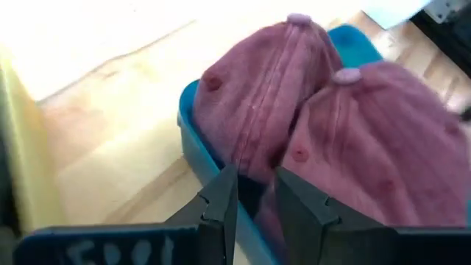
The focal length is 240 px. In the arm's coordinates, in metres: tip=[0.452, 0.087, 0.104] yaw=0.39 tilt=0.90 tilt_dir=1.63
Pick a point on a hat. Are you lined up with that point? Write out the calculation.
Hat: pixel (378, 166)
Going straight down, the gripper lands at: (210, 208)
Gap right in the picture ≈ 0.078 m
Gap up in the picture ≈ 0.014 m
Picture right, in the arm's axes = (cos(yaw), sin(yaw)) = (cos(0.39), sin(0.39)) = (0.925, 0.380)
Picture up, in the arm's axes = (-sin(yaw), cos(yaw)) = (-0.380, 0.925)
Move = gap right · picture right + gap up · picture up = 0.078 · (0.925, 0.380) + 0.014 · (-0.380, 0.925) = (0.067, 0.043) m
Goal = tip + move = (0.452, 0.087) + (0.067, 0.043) = (0.519, 0.130) m
Distance to move = √(0.067² + 0.043²) = 0.080 m
Lined up (within 0.02 m)? 0.080 ≥ 0.02, so no
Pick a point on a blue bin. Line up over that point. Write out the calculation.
Blue bin: pixel (358, 54)
Going straight down, the gripper lands at: (210, 208)
Gap right in the picture ≈ 0.139 m
Gap up in the picture ≈ 0.160 m
Picture right, in the arm's axes = (cos(yaw), sin(yaw)) = (cos(0.39), sin(0.39)) = (0.925, 0.380)
Picture up, in the arm's axes = (-sin(yaw), cos(yaw)) = (-0.380, 0.925)
Move = gap right · picture right + gap up · picture up = 0.139 · (0.925, 0.380) + 0.160 · (-0.380, 0.925) = (0.068, 0.201) m
Goal = tip + move = (0.452, 0.087) + (0.068, 0.201) = (0.520, 0.288) m
Distance to move = √(0.068² + 0.201²) = 0.212 m
Lined up to begin with (within 0.02 m)? 0.212 ≥ 0.02, so no
